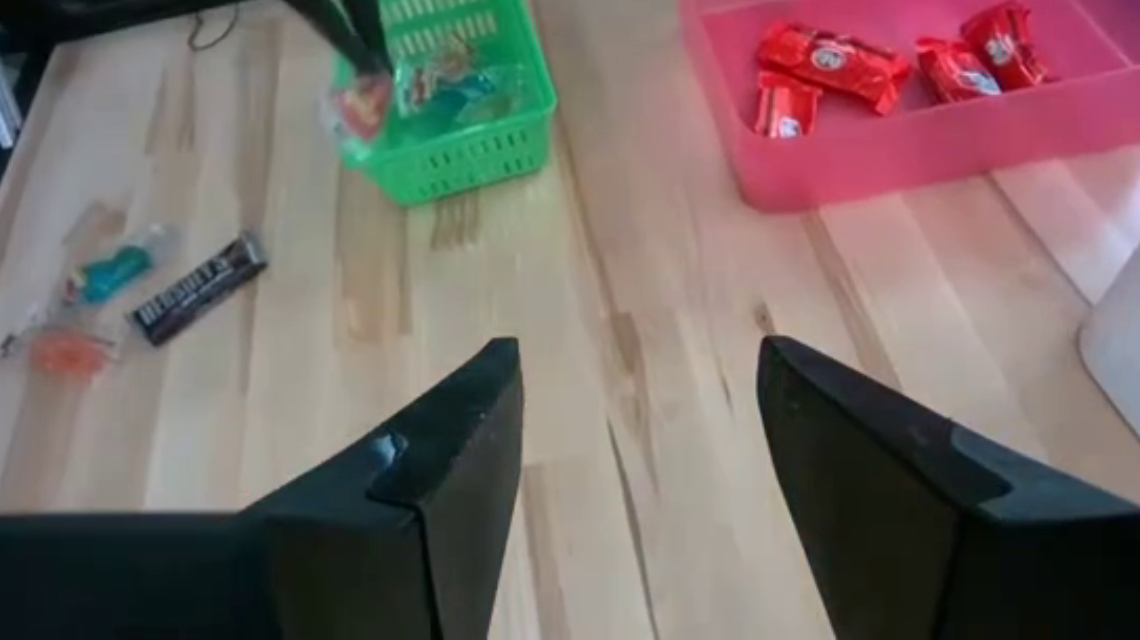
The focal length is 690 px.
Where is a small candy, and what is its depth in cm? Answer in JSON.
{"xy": [960, 76], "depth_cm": 37.3}
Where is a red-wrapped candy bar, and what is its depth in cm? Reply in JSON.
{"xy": [834, 61], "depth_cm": 39.0}
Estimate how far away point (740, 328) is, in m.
0.327
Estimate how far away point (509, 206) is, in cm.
38.5
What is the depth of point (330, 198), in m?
0.405
